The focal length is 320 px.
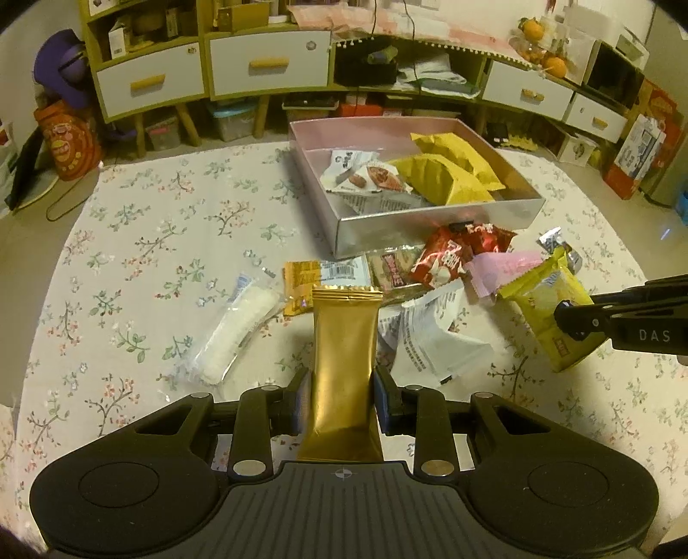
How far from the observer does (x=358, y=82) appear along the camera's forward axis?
87.2 cm

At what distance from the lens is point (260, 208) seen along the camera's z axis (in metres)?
0.321

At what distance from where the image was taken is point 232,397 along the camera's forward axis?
8.18 inches

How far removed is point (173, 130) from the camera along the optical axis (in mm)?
901

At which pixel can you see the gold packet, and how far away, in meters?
(344,366), 0.153 meters

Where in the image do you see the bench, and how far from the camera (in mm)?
[151,258], 272 mm

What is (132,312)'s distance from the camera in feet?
0.778

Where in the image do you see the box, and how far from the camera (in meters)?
(434, 224), 0.280 meters

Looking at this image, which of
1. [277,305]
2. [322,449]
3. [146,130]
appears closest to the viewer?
[322,449]

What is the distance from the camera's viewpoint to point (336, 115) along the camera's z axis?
0.999 m

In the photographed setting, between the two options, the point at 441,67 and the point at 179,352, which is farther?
the point at 441,67

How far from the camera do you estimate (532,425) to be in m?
0.072

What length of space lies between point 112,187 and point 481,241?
1.489ft

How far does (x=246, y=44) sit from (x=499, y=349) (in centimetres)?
99.5

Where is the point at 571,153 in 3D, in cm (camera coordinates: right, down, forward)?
(110.0, -69.9, 115.8)

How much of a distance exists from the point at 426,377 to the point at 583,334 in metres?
0.112

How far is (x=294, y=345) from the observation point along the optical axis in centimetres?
23.5

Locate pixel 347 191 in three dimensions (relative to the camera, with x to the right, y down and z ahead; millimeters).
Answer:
(2, -93, 274)

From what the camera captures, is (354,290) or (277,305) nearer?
(354,290)

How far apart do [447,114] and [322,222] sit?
106.4 centimetres
